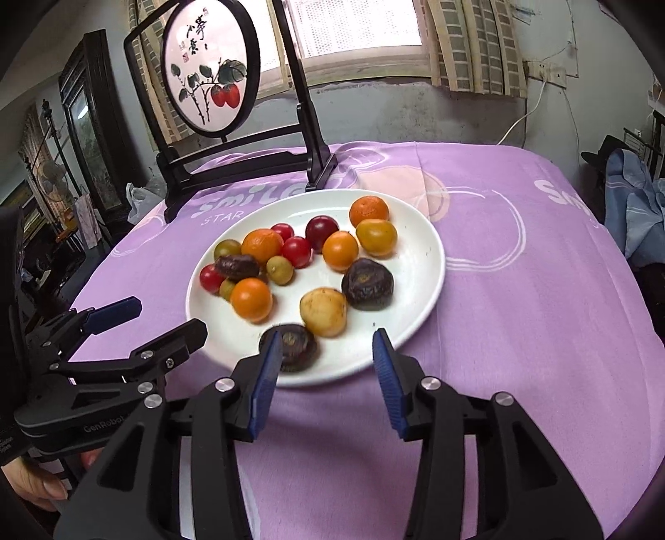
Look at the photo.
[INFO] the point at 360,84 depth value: 0.759 m
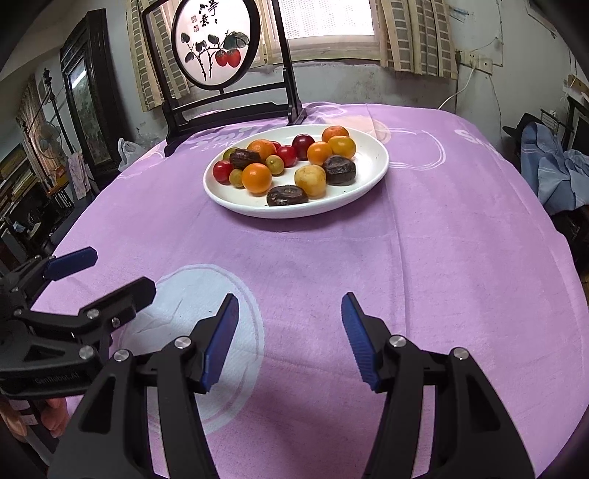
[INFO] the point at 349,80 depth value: 0.827 m
